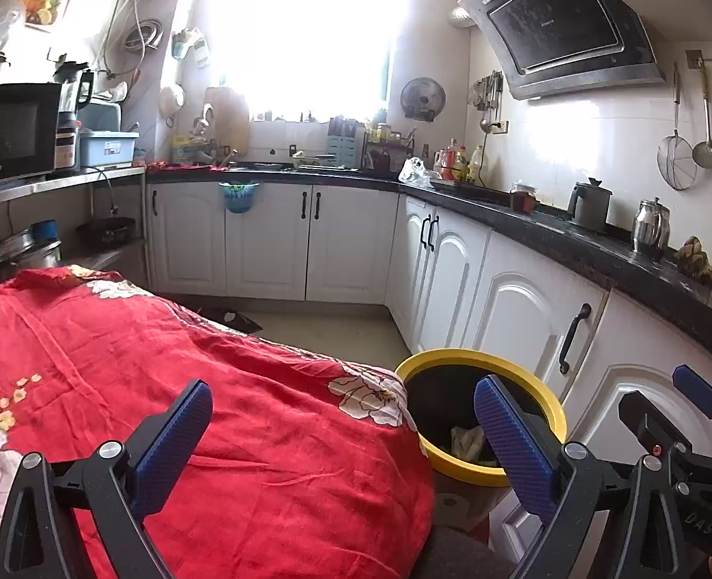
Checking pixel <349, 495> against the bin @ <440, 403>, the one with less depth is pixel <349, 495>.
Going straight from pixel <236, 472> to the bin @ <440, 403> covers 41.1 cm.
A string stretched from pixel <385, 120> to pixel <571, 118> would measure 119.2 cm.
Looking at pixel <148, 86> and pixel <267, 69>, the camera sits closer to pixel <148, 86>.
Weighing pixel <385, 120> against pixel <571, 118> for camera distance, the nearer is pixel <571, 118>.
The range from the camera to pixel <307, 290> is 163.2 cm.
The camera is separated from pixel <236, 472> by 20.1 cm.
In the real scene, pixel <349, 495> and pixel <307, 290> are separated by 146.0 cm, point to point.
